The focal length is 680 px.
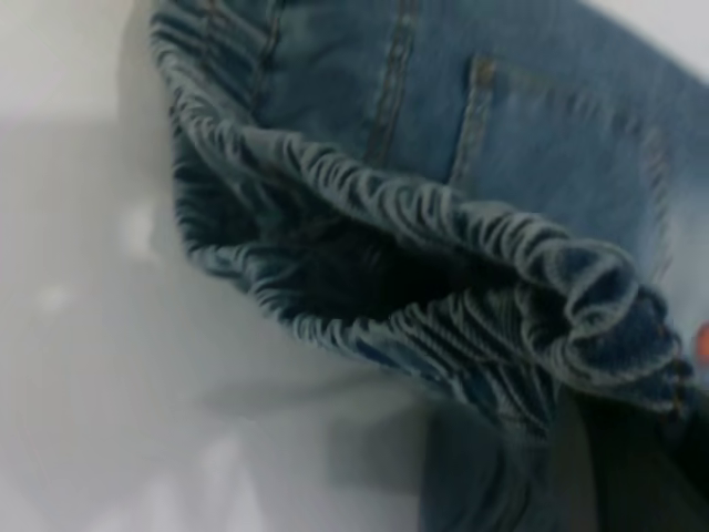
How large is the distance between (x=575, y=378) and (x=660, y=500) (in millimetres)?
29

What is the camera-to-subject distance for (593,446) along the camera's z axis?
10.2 cm

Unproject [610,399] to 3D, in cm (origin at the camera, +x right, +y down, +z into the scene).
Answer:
(4.1, 2.1, 11.3)

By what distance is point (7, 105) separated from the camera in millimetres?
206

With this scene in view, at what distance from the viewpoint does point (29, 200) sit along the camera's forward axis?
20.7 cm

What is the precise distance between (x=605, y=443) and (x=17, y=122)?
0.621ft

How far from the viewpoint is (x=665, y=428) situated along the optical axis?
0.344 ft

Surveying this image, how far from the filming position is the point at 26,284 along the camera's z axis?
0.206 metres

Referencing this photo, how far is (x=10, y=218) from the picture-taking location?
20.4 cm

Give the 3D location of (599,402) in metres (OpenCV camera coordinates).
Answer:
(0.039, 0.021, 0.113)

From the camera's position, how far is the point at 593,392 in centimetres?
11.2

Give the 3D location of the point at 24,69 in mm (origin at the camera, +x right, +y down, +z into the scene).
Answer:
(-103, -63, 209)

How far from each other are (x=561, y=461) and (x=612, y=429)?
0.016 metres

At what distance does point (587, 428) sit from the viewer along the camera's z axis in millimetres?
106

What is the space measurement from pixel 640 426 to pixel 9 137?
0.625ft

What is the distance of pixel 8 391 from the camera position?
0.201m

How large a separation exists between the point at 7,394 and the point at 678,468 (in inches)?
7.15
